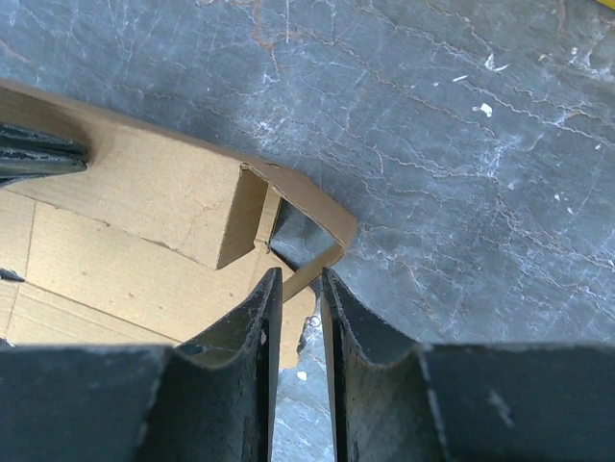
- my fingertips and the cardboard at pixel <152, 226>, less than 14cm apart? Answer in JSON.
- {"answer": true}
